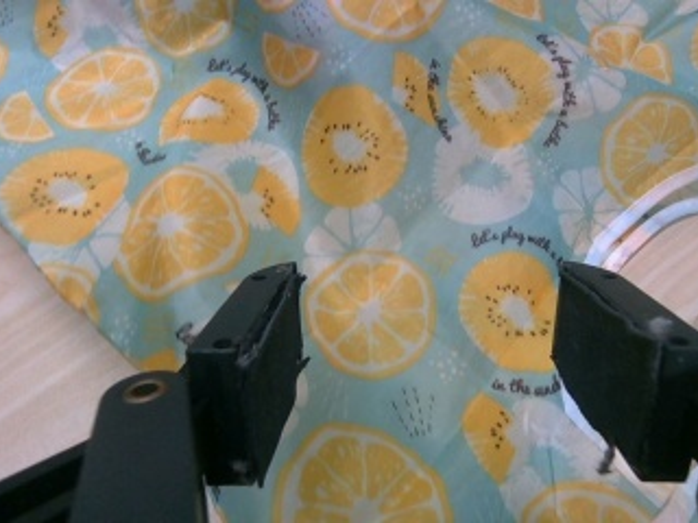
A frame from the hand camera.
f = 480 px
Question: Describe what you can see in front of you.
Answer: A thin, crinkled piece of teal material printed with yellow-orange fruit slices, white shapes and dark cursive writing fills most of the view. It lies on a pale, wood-look surface that shows at the left and right. The two black fingers of my gripper reach in from the lower part of the picture.

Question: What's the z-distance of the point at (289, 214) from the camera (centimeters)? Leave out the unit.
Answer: 19.1

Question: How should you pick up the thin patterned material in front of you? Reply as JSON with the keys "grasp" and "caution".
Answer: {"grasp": "pinch a raised fold or a loose edge between the two fingers and lift slowly", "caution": "the material is thin and floppy, so avoid snagging or tearing it"}

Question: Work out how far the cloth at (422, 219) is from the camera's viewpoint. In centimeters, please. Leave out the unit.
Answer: 19.7

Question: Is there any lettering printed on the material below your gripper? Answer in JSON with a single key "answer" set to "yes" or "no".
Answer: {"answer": "yes"}

